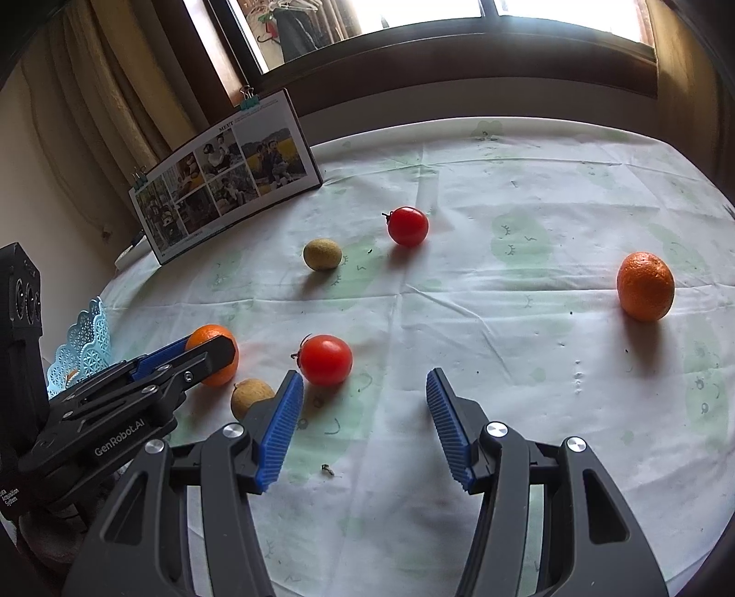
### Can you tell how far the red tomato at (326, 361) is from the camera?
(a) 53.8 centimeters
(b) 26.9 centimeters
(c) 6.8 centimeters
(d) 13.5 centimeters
(d) 13.5 centimeters

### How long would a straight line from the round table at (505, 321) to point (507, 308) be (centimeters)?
0.9 centimeters

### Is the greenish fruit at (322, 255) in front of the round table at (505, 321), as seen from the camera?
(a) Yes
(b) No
(b) No

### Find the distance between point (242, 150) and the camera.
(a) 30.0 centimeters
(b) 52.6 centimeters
(a) 30.0 centimeters

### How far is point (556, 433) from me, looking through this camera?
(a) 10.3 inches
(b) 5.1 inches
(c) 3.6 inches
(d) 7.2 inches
(c) 3.6 inches

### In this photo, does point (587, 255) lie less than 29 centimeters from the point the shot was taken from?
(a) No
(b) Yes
(b) Yes

